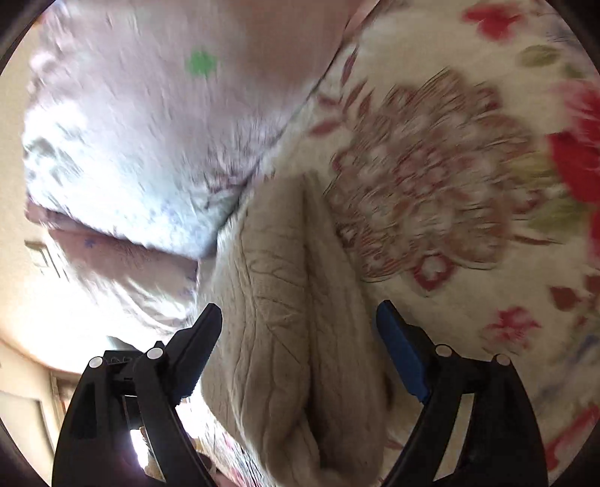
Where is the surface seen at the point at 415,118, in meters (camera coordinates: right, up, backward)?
(0.072, 0.079, -0.116)

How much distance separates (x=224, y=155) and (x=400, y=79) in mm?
173

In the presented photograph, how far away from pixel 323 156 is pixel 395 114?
69 millimetres

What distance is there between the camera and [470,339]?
82mm

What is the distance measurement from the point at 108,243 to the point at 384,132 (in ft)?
1.352

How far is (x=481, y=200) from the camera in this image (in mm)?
86

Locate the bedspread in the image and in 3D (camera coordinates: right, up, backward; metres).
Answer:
(469, 187), at (0.086, 0.029, -0.092)

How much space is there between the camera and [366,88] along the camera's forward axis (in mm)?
146

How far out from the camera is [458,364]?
0.201ft

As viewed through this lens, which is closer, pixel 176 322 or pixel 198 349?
pixel 198 349

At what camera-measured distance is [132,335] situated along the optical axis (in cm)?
44.1

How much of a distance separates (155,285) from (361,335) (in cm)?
36.4

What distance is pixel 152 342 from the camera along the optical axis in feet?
1.606

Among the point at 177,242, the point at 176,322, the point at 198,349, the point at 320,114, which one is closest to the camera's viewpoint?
the point at 198,349

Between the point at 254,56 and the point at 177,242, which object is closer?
the point at 254,56

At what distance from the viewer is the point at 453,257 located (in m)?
0.098

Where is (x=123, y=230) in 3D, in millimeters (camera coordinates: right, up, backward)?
(-248, 20, -255)

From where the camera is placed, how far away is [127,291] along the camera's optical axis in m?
0.328
